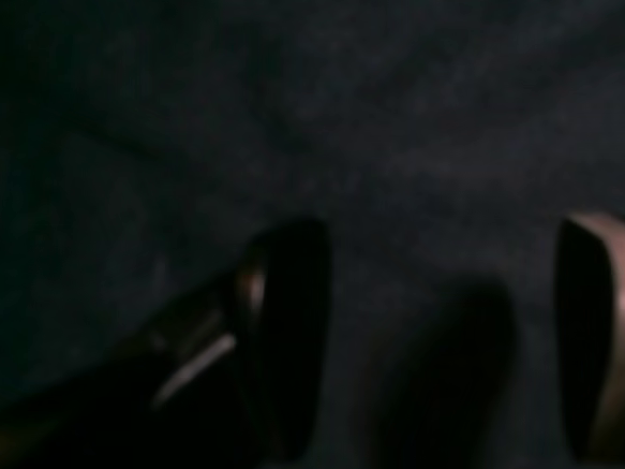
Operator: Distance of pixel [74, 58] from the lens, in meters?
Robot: 0.141
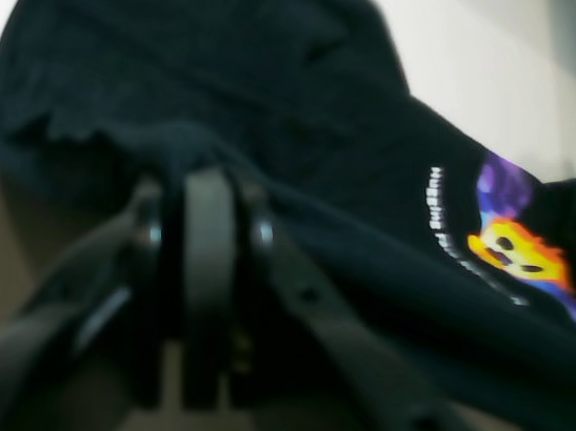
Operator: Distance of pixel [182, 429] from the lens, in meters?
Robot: 0.291
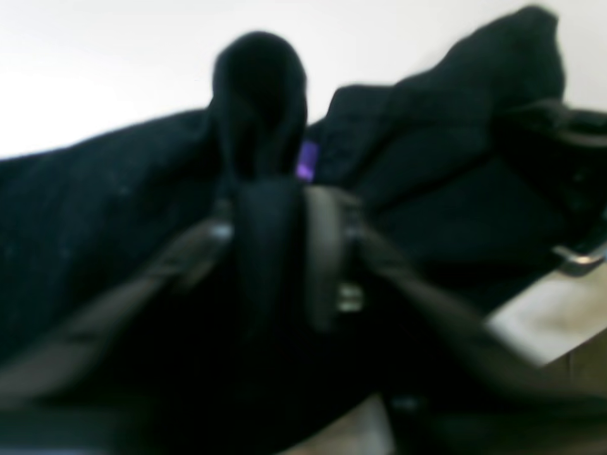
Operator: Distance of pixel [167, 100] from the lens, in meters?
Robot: 0.179
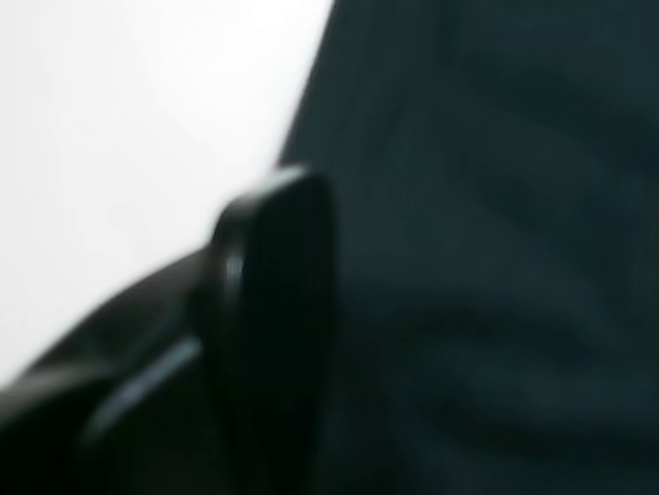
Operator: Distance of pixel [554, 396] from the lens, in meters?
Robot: 0.193
